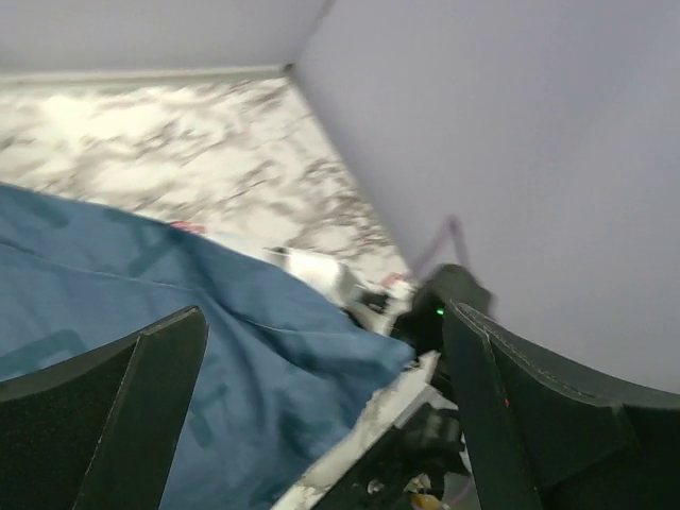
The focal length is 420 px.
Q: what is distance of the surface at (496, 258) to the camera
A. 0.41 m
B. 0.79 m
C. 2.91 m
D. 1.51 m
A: B.
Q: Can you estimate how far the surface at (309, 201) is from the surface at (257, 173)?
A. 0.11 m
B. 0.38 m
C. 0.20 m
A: A.
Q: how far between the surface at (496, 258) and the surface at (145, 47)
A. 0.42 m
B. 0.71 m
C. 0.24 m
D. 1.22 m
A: B.
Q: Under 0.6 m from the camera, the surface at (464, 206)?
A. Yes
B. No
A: B.
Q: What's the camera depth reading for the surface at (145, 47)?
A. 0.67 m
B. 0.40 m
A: A.
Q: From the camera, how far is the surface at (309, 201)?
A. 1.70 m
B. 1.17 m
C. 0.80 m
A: C.
